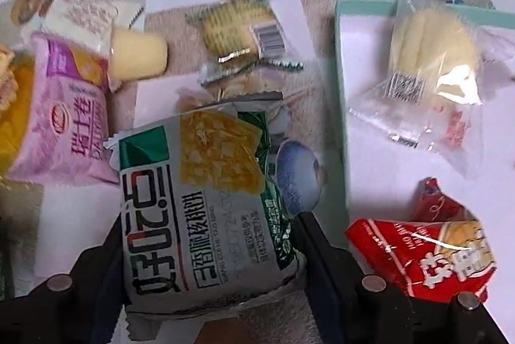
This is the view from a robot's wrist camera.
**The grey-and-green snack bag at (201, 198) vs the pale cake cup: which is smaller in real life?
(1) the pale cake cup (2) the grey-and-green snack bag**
1

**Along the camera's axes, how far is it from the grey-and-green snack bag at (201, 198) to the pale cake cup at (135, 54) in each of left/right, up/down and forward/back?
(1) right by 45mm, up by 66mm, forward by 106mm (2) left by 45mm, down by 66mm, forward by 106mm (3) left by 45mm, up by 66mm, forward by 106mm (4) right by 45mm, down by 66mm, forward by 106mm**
3

